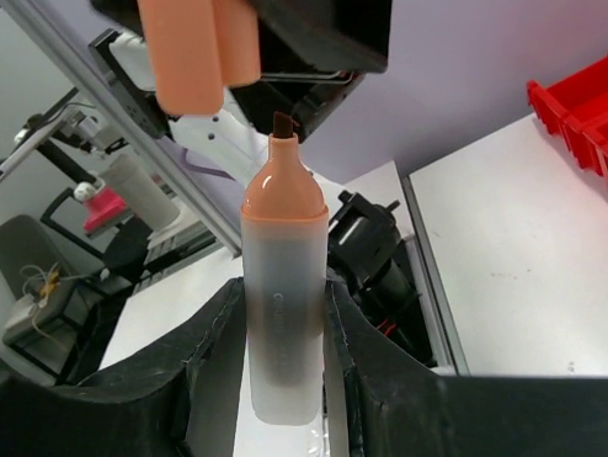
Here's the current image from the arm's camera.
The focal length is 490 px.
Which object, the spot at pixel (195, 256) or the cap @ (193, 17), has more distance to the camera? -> The spot at pixel (195, 256)
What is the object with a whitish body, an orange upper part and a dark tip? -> It is a marker with its tip exposed.
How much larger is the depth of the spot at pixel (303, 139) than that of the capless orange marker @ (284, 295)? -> 18.1 cm
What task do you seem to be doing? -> Capping or uncapping a marker
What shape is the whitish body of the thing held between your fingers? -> It is a long, roughly cylindrical shape with a rounded end.
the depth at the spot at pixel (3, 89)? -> 201.4 cm
